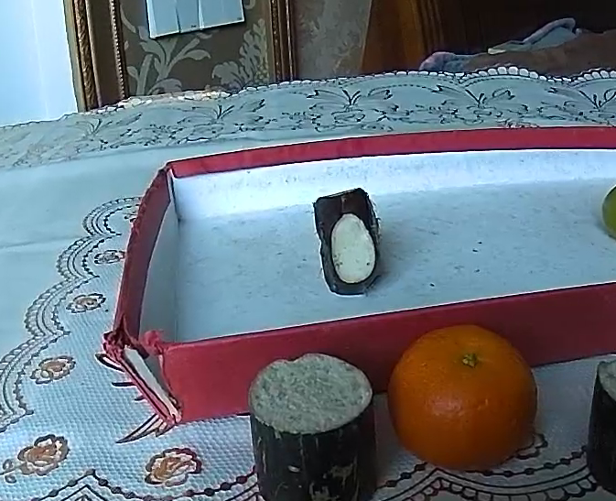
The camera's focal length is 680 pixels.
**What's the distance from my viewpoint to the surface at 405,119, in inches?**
22.2 inches

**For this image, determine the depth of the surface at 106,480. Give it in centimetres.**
19.3 centimetres

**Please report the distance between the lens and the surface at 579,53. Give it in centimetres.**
141.7 centimetres

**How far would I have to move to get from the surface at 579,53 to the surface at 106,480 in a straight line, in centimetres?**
148.5 centimetres

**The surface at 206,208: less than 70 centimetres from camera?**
Yes

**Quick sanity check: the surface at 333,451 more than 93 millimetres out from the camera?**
Yes

